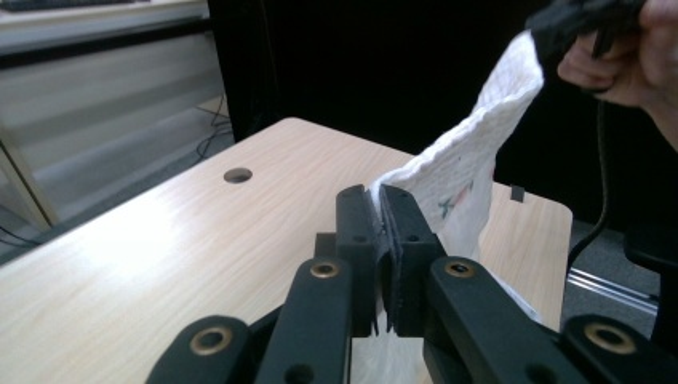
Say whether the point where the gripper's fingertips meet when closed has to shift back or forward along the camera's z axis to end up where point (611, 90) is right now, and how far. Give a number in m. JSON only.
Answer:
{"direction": "forward", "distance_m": 0.199}

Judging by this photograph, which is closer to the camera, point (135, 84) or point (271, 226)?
point (271, 226)

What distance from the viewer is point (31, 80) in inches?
46.53

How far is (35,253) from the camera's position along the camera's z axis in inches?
17.45

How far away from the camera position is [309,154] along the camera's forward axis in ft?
2.204

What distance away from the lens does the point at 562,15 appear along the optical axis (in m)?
0.238

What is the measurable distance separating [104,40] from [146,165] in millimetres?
730

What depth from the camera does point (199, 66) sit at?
1.697m

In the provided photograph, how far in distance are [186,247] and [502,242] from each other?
1.439ft

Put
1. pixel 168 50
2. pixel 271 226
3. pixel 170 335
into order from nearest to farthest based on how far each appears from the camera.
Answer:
pixel 170 335 → pixel 271 226 → pixel 168 50

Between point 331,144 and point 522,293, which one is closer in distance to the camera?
point 522,293

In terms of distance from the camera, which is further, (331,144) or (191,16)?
(191,16)

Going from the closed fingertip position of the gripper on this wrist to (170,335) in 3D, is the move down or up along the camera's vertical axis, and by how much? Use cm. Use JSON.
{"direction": "down", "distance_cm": 14.3}

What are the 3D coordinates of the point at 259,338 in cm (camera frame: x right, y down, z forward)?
(-1.4, 2.6, 6.2)

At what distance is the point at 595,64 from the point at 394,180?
0.272 meters

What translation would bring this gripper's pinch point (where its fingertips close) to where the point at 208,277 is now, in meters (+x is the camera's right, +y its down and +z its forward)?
(-0.170, 0.097, 0.312)

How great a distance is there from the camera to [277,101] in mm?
1526

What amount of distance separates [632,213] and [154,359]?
145.4 centimetres

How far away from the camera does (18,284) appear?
0.406 metres

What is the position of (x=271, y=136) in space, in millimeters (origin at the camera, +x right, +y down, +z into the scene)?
(-141, -115, 720)

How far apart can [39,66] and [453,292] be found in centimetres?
160.1

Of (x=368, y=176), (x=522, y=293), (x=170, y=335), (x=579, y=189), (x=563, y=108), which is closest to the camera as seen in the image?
(x=170, y=335)

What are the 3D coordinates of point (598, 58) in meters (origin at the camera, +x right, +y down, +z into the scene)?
(0.203, -0.105, 0.270)

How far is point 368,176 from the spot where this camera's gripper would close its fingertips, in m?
0.505

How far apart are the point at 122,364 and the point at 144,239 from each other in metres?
0.179

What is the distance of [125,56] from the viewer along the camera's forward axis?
1397 mm

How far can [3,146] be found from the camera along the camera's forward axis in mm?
1189
